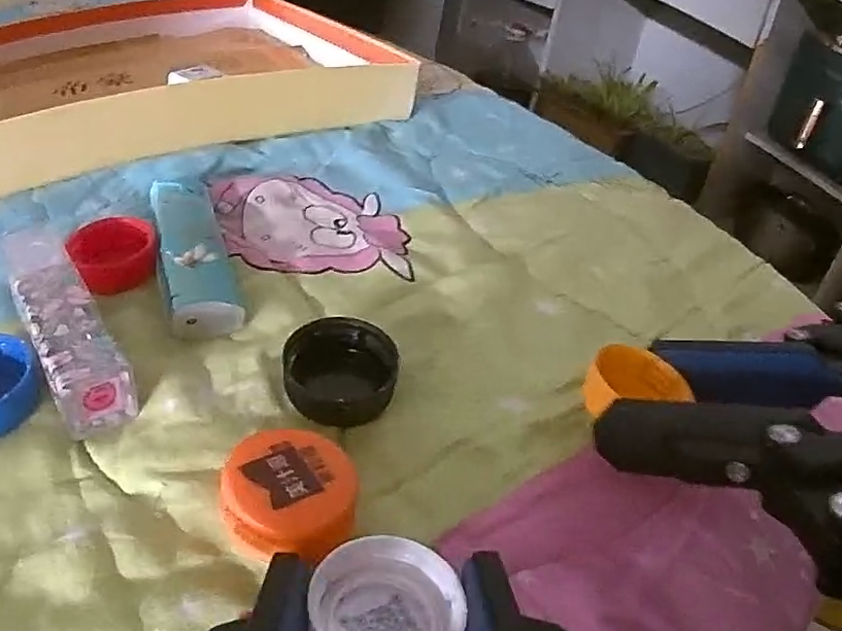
Q: If the picture were reflected across its vertical centre line, is the red cap seen at (x=110, y=252) then to the right or left of the white round plastic bottle cap seen at (x=386, y=611)?
A: Right
Q: If this image had been mistakenly mirrored left-to-right, on which side of the red cap seen at (x=110, y=252) would the orange printed cap seen at (x=290, y=489) appear, right or left?
A: Left
